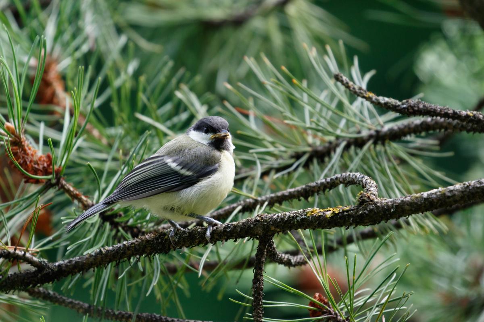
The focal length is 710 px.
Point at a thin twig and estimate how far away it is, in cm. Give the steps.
Location: (102, 215)
Opposite edges: (58, 183), (139, 235)
Size in pixels = sqrt((139 - 58)**2 + (235 - 183)**2) = 96 px
Real size ~ 5.6 cm
Depth = focal length * real size / size in pixels = 710 * 5.6 / 96 = 41.4 cm
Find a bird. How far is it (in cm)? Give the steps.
Location: (179, 178)
Opposite edges: (67, 230), (233, 146)
Size in pixels = sqrt((233 - 67)**2 + (230 - 146)**2) = 186 px
Real size ~ 12.2 cm
Depth = focal length * real size / size in pixels = 710 * 12.2 / 186 = 46.6 cm
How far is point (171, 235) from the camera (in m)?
0.372
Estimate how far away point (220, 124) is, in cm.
51.2
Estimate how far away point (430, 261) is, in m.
0.557
